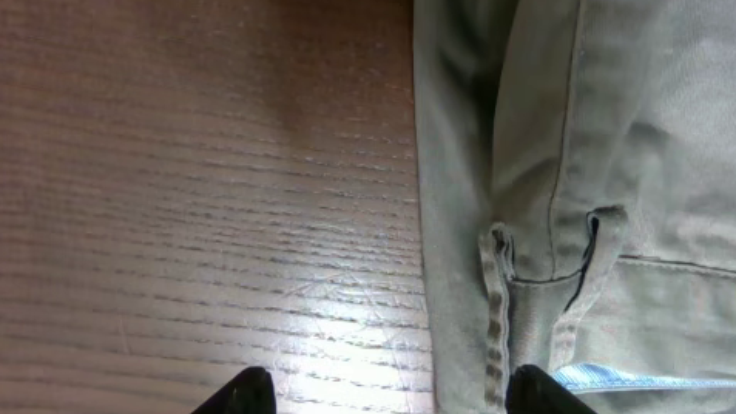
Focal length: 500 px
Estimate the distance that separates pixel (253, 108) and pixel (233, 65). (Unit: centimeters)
1.3

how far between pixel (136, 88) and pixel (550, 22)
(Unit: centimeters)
11.6

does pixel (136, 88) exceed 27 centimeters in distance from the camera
No.

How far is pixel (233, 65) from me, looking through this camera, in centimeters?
14.4

